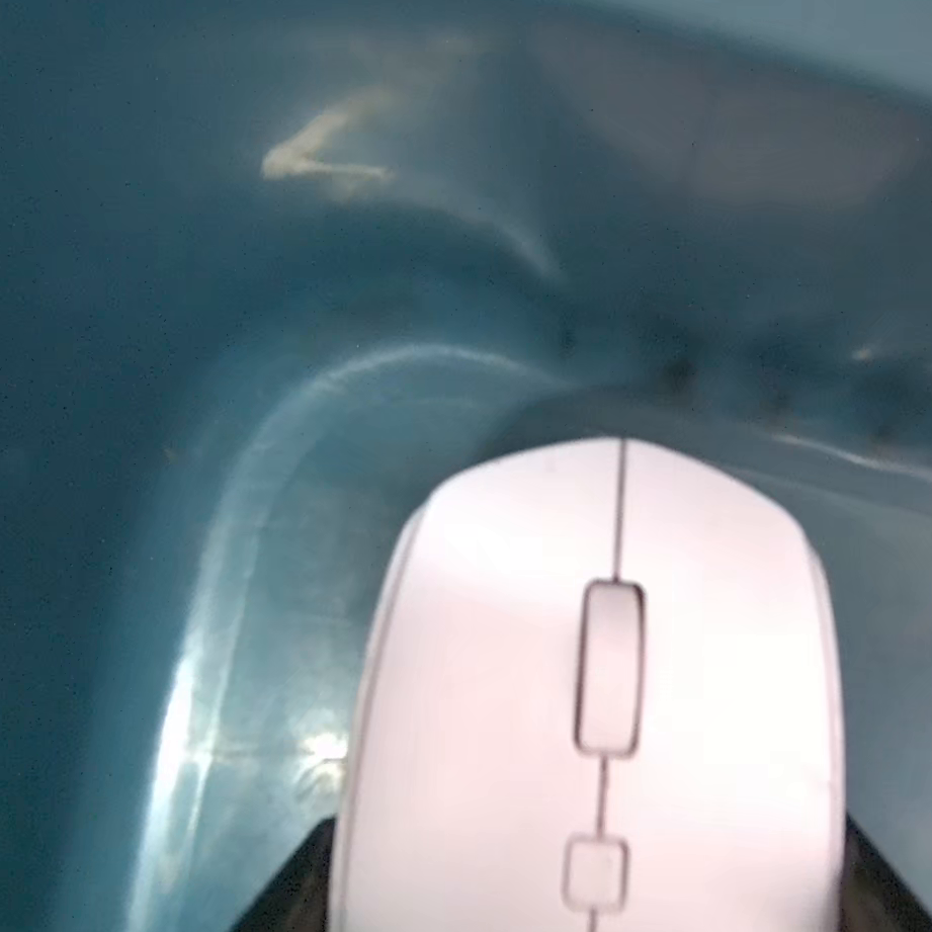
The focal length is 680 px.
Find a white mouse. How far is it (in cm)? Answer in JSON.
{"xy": [591, 846], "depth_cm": 7.1}
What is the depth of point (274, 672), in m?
0.098
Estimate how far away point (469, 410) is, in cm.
9.7
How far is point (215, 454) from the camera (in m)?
0.089
